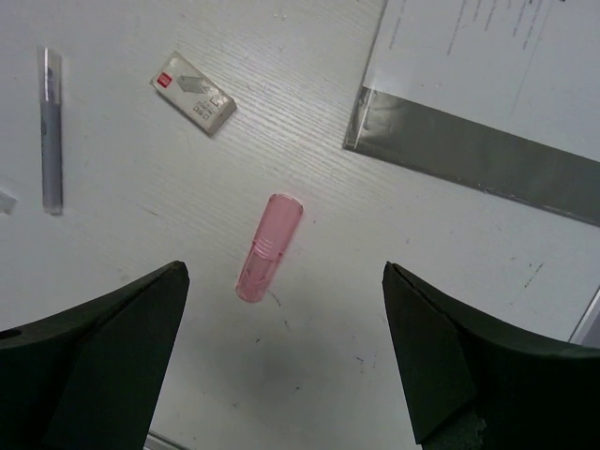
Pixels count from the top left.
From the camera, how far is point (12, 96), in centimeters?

around 27.1cm

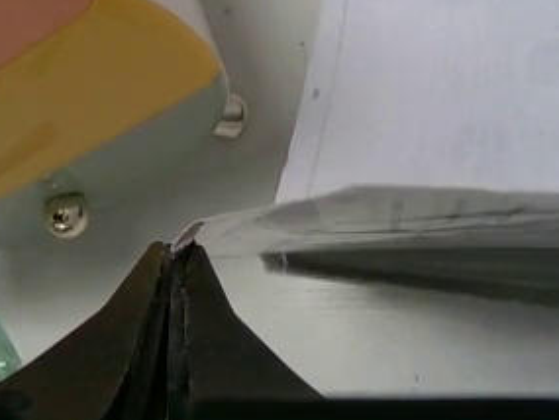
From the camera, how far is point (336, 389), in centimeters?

around 36.4cm

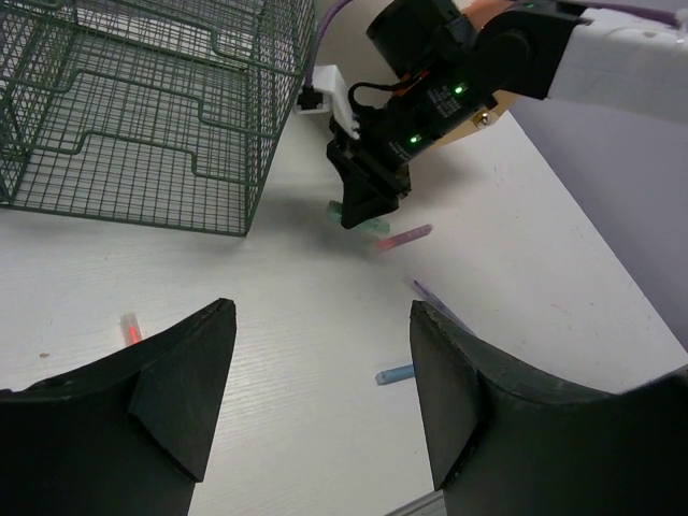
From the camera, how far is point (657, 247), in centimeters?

around 73.6cm

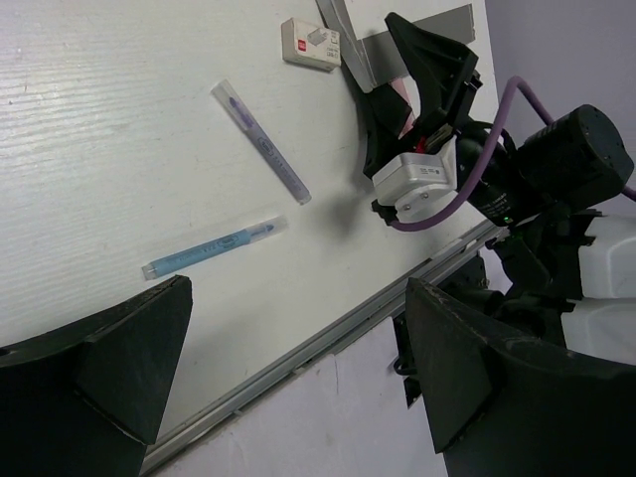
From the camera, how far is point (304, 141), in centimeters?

around 34.8cm

